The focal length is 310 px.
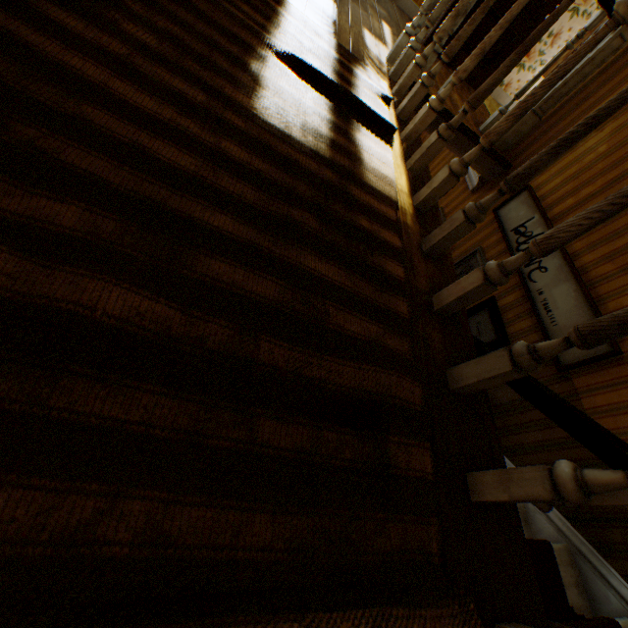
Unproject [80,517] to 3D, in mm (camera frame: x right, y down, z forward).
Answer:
(-355, 310, 479)

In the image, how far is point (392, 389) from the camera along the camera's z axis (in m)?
0.88

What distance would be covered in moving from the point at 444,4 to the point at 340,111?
1.49m

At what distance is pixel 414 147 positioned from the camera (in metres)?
2.14

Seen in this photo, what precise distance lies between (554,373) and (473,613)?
251cm

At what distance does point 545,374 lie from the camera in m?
2.64

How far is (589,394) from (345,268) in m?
2.43

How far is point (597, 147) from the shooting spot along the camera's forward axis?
2.88 metres

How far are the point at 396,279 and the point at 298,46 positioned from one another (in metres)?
1.58

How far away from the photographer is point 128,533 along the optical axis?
497 millimetres

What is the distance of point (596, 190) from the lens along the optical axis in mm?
2768

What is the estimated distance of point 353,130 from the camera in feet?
5.49

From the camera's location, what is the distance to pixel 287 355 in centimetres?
78

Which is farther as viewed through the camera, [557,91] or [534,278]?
[557,91]

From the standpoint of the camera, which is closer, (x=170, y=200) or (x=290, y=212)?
(x=170, y=200)

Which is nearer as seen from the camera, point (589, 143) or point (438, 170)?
point (589, 143)

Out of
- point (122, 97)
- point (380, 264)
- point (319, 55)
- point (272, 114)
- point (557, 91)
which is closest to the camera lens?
point (122, 97)

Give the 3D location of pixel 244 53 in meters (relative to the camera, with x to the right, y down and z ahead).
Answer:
(-0.32, -1.19, 1.44)

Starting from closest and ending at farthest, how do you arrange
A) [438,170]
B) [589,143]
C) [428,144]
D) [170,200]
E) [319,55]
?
[170,200] < [428,144] < [319,55] < [589,143] < [438,170]

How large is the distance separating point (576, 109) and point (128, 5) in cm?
404

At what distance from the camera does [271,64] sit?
1520 millimetres

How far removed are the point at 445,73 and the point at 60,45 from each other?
4870mm

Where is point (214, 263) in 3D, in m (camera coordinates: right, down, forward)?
(-0.25, -0.13, 0.80)
